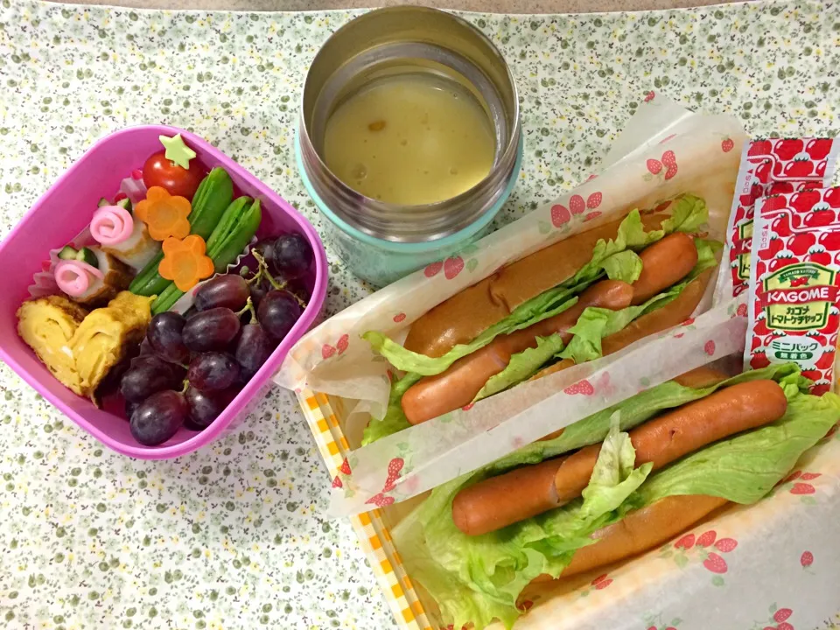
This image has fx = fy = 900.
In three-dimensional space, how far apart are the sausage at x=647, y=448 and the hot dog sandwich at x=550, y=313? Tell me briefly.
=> My estimate is 63 millimetres.
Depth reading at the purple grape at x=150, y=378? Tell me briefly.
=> Around 342 millimetres.
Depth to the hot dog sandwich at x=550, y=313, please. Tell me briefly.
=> The depth is 349 millimetres.
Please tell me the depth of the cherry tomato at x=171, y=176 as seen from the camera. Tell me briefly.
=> 364 millimetres from the camera.
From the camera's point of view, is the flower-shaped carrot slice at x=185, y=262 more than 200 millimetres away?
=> yes
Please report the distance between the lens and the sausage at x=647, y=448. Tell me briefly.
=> 343 millimetres from the camera.
